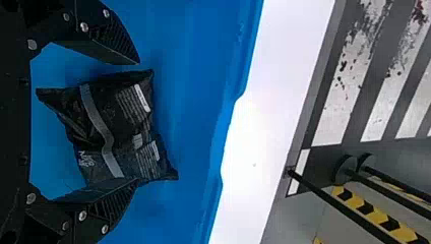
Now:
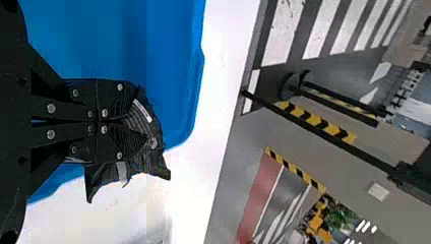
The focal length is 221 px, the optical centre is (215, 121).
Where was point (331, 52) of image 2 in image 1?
[397, 136]
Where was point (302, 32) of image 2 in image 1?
[360, 113]
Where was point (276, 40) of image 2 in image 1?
[330, 120]
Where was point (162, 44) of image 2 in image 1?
[180, 159]
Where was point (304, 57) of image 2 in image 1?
[363, 139]
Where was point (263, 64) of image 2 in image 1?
[314, 144]
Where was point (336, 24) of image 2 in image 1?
[402, 108]
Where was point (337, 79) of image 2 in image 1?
[408, 167]
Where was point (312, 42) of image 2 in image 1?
[372, 124]
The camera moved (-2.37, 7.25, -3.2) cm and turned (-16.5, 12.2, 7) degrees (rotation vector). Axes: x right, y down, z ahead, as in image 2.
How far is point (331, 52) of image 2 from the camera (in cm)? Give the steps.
In image 1: (397, 136)
Lens distortion: small
With the camera's turn undone = (397, 136) rotated by (16.5, -12.2, -7) degrees = (330, 56)
Disparity in y = 56 - 52 = 4 px, too small to triangulate
Depth by eye: about 280.2 cm
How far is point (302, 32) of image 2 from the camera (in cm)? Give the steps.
In image 1: (360, 113)
Lens distortion: small
With the camera's turn undone = (360, 113) rotated by (16.5, -12.2, -7) degrees = (301, 37)
Disparity in y = 37 - 32 = 5 px, too small to triangulate
Depth by eye: about 205.1 cm
